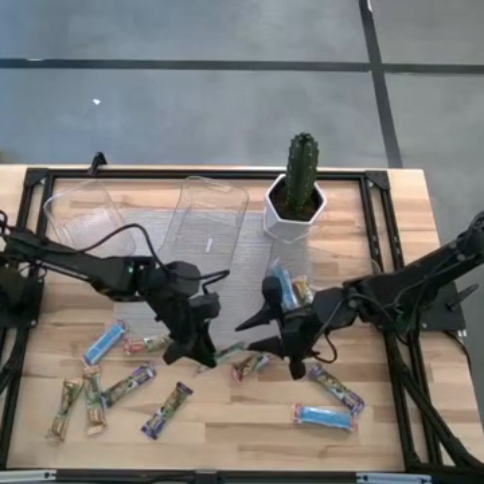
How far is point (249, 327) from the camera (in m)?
0.80
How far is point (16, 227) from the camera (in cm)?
67.9
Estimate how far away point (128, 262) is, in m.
0.76
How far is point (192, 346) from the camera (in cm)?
73.3
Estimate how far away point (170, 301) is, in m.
0.78
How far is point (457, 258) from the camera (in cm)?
68.7
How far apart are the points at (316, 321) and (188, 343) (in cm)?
22.9
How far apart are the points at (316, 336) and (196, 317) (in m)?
0.21
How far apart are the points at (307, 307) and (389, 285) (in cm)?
14.4
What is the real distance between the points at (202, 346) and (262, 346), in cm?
11.4
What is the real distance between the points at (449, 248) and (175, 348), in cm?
48.1
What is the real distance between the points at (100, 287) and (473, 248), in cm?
61.4
